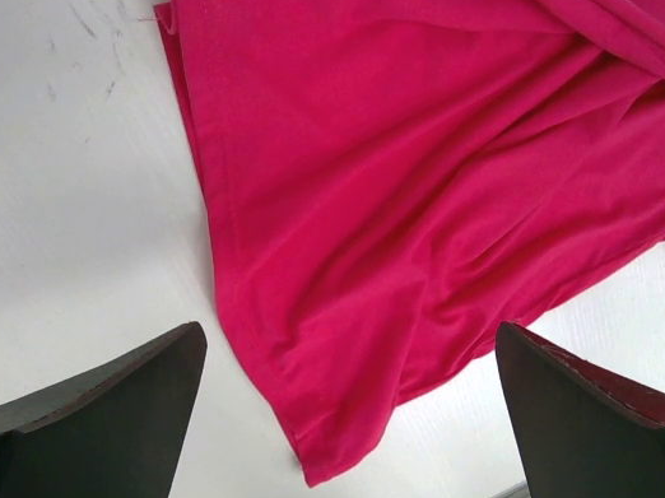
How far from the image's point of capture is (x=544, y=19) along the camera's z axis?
29.4cm

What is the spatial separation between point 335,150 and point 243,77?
2.57 inches

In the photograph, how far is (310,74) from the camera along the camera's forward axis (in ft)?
0.929

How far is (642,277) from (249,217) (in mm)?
320

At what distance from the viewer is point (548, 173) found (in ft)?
1.065

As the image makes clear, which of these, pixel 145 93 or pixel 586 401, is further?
pixel 145 93

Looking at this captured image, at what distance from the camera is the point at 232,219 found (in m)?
0.297

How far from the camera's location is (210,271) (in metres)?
0.316

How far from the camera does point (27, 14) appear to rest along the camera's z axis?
250mm

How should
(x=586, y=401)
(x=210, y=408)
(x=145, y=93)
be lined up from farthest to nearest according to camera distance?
(x=210, y=408) → (x=145, y=93) → (x=586, y=401)

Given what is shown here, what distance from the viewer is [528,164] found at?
0.319 m

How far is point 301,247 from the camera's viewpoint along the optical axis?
12.15 inches

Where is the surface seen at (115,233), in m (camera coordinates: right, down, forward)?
(-0.126, -0.009, 0.296)

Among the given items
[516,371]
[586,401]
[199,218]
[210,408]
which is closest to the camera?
[586,401]

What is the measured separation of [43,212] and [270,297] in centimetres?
13.6

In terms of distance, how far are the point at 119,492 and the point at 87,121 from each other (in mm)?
227

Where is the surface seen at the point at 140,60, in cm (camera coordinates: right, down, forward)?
(-9.9, -9.7, 26.7)

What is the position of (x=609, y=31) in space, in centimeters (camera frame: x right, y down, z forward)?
(16.4, -12.9, 29.3)

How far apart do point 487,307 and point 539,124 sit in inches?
5.07

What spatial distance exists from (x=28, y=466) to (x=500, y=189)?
300mm

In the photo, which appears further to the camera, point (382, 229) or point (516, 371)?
point (382, 229)

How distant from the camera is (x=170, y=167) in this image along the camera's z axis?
0.948 feet

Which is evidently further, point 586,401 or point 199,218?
point 199,218
